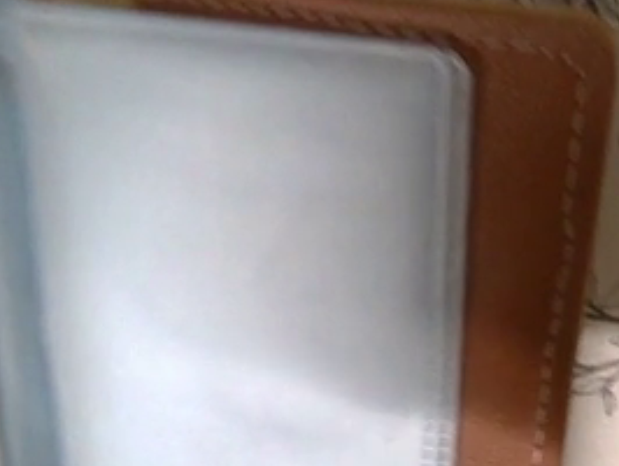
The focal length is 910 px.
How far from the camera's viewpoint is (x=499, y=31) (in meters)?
0.099

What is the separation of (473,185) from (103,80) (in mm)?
48

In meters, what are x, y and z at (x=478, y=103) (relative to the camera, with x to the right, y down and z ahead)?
(0.019, -0.015, 0.102)

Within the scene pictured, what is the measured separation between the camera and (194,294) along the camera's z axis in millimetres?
124

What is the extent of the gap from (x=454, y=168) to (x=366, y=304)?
0.87 inches

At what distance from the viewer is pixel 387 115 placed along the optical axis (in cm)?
10.6

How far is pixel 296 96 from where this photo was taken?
109mm

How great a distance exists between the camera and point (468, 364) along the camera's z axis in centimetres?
11.6

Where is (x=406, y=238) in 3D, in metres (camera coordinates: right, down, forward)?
(0.012, 0.001, 0.111)

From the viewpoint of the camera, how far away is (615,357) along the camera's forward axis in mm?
114

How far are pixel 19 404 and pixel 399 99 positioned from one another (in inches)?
2.89

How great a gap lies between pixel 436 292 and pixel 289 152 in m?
0.025

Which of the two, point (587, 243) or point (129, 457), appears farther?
point (129, 457)

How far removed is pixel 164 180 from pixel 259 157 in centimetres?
1.4

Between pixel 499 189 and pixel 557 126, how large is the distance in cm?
1.0

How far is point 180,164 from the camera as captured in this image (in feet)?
0.386

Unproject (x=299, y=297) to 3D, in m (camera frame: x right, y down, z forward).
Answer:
(-0.001, 0.008, 0.119)

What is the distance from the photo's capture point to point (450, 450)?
122 mm

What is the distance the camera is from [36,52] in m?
0.119

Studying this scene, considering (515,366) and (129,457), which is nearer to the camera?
(515,366)
